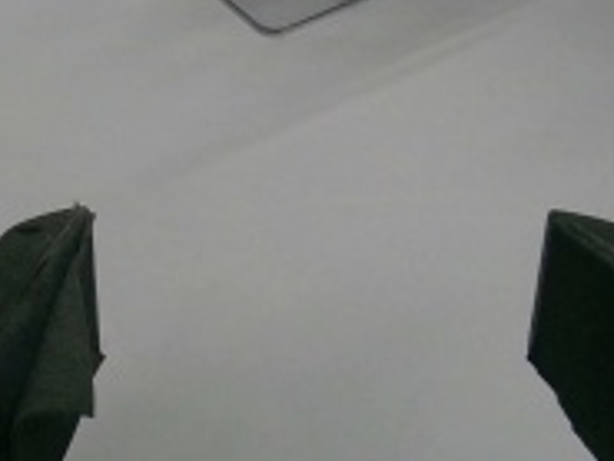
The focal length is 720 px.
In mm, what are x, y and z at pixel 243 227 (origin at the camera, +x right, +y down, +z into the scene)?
(-20, -1, 220)

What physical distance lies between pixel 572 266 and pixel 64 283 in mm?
63

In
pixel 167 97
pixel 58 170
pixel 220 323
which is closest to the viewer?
pixel 220 323

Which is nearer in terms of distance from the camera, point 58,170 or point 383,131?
point 58,170

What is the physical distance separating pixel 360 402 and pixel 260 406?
2.6 cm

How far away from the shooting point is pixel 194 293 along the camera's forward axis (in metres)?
0.203

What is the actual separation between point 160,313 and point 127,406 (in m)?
0.029

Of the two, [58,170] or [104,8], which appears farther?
[104,8]

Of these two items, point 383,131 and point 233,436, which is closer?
point 233,436

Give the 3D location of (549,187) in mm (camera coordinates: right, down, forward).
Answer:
(81, -15, 251)

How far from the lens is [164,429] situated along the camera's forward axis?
177mm

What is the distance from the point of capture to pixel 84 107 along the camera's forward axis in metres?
0.244

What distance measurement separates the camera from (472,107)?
27.2 cm

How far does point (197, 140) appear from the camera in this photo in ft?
0.790

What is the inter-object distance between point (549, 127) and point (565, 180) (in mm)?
26

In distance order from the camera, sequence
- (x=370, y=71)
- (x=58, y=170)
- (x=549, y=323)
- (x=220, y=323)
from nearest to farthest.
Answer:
1. (x=549, y=323)
2. (x=220, y=323)
3. (x=58, y=170)
4. (x=370, y=71)

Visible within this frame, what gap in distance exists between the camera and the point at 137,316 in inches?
7.70

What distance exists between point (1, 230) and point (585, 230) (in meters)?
0.169

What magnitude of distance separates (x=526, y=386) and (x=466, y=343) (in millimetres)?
19

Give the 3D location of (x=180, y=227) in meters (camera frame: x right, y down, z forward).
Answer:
(-0.039, -0.001, 0.217)

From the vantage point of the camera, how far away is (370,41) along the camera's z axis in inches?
11.37

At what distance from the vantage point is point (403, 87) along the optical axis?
274 millimetres

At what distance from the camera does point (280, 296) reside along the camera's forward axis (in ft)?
0.679
